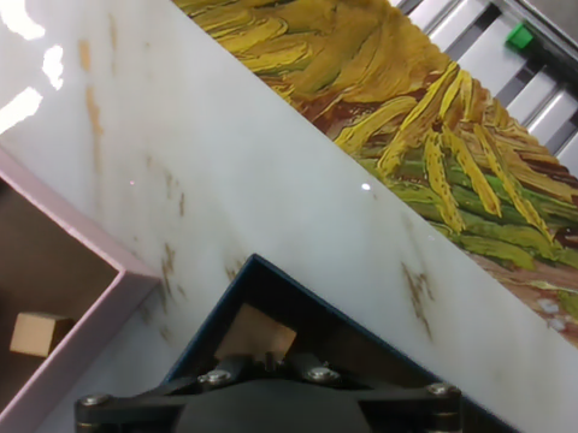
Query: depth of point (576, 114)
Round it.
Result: I'd say 32 cm.
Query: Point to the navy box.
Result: (305, 300)
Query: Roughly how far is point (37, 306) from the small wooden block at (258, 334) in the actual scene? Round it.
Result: It's about 12 cm.
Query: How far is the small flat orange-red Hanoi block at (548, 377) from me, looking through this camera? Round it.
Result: This photo doesn't show any small flat orange-red Hanoi block.
